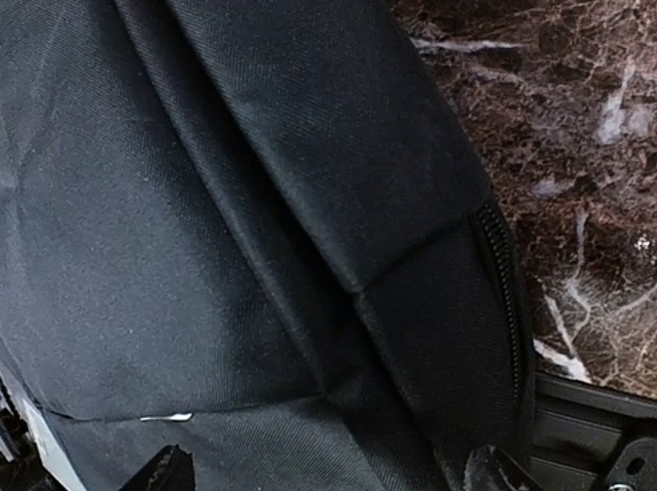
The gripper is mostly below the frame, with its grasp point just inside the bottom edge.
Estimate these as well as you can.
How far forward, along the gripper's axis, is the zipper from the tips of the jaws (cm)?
4.5 cm
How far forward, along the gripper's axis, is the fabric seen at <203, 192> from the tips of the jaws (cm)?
3.2 cm
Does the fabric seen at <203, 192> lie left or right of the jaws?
left
